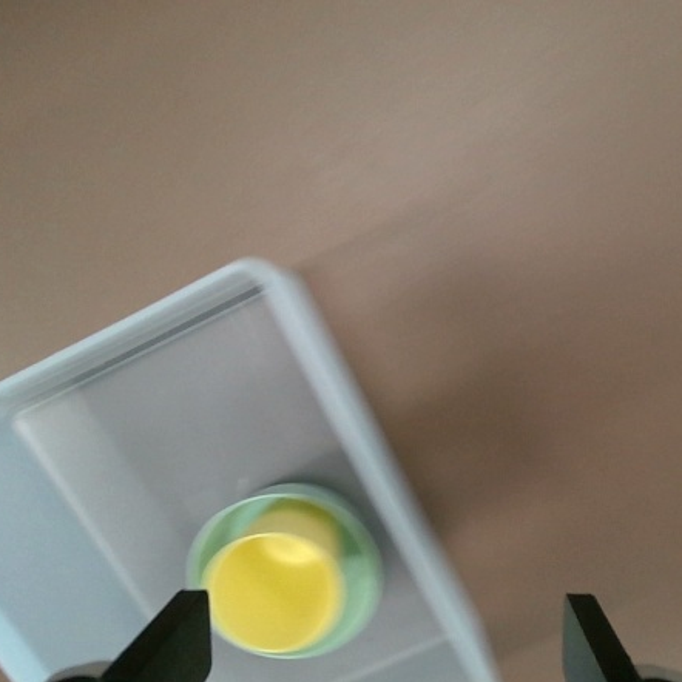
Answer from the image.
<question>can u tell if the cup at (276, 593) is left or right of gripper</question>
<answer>left</answer>
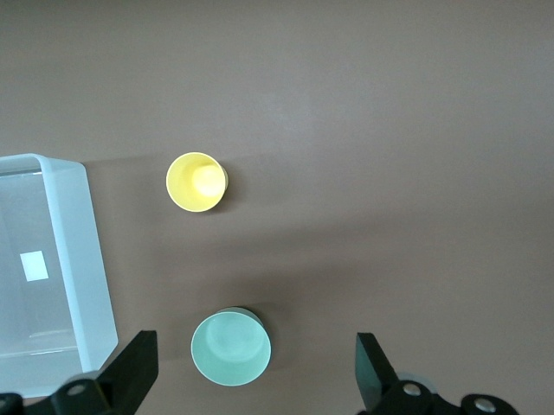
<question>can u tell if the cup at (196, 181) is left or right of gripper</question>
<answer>left</answer>
